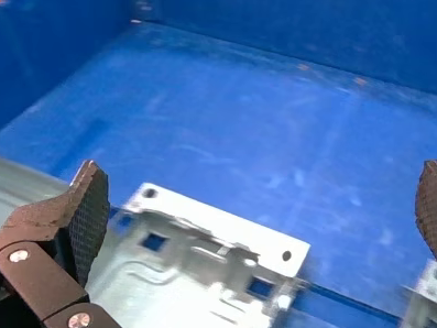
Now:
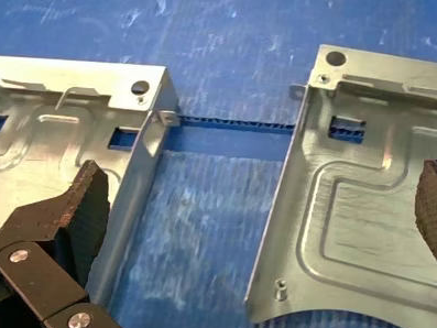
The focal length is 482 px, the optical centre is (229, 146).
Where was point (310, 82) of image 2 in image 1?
[419, 290]
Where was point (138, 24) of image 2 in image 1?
[278, 189]
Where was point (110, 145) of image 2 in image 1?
[247, 290]
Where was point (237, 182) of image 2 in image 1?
out of view
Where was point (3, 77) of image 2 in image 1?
[182, 216]
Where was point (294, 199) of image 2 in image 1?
out of view
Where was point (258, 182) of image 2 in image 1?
out of view
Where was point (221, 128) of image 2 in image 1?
[336, 300]
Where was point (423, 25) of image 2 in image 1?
out of view
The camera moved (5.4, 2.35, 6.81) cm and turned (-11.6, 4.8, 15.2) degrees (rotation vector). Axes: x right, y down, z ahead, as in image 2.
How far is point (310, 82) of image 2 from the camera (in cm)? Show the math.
In image 1: (419, 290)
Lens distortion: small
Without the rotation = (419, 290) rotated by (11.6, -4.8, -15.2) degrees = (386, 141)
Shift in x = 386 - 310 = 76 px
Pixels from centre = 386 - 229 = 157 px
Depth = (focal length · move right - pixels from centre · move ahead) / shift = (482 · 5.4 - 157 · 6.81) / 76 = (2602.8 - 1069.17) / 76 = 1533.63 / 76 = 20.2 cm
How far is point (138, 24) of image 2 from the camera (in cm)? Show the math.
In image 1: (278, 189)
Lens distortion: small
Without the rotation = (278, 189) rotated by (11.6, -4.8, -15.2) degrees = (235, 83)
Shift in x = 235 - 138 = 97 px
Pixels from centre = 235 - 229 = 6 px
Depth = (focal length · move right - pixels from centre · move ahead) / shift = (482 · 5.4 - 6 · 6.81) / 97 = (2602.8 - 40.86) / 97 = 2561.94 / 97 = 26.4 cm
